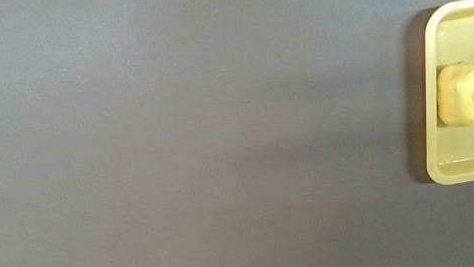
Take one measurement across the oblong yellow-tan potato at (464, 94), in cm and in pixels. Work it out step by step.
Physical size ≈ 8.6 cm
Edges: (464, 63), (464, 125)
Apparent size = 125 - 63 = 62 px
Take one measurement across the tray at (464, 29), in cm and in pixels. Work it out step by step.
Physical size ≈ 25.6 cm
Edges: (465, 0), (465, 181)
Apparent size = 181 - 0 = 181 px
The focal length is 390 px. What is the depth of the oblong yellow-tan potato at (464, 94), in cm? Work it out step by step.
Distance from the camera = focal length × physical size / apparent size = 390 × 8.6 / 62 = 54.1 cm
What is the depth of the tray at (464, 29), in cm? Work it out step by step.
Distance from the camera = focal length × physical size / apparent size = 390 × 25.6 / 181 = 55.2 cm
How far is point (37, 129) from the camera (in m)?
0.59
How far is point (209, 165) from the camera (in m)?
0.60
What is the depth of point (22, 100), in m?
0.58
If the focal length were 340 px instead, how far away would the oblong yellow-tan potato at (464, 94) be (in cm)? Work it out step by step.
Distance from the camera = focal length × physical size / apparent size = 340 × 8.6 / 62 = 47.2 cm
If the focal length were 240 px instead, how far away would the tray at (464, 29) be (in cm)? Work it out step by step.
Distance from the camera = focal length × physical size / apparent size = 240 × 25.6 / 181 = 33.9 cm
